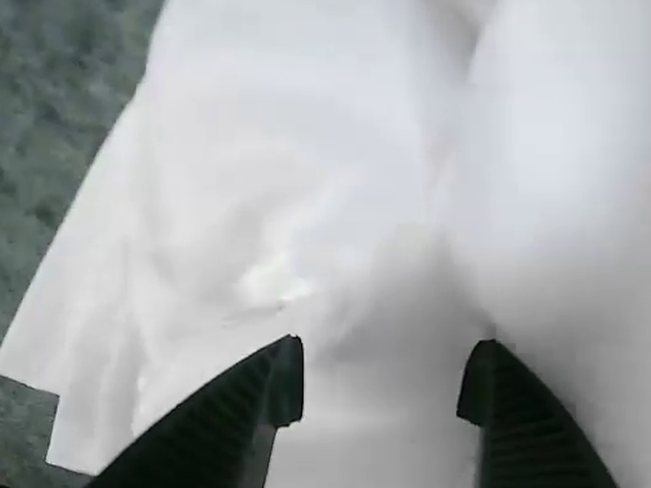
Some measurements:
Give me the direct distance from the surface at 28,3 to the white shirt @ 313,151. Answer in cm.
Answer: 7.9 centimeters
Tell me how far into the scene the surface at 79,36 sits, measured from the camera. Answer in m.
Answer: 0.147 meters
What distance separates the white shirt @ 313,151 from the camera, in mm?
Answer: 143 millimeters
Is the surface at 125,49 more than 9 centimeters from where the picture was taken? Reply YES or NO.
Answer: YES
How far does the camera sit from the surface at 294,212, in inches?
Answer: 5.9 inches
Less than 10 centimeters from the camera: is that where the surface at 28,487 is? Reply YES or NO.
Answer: NO
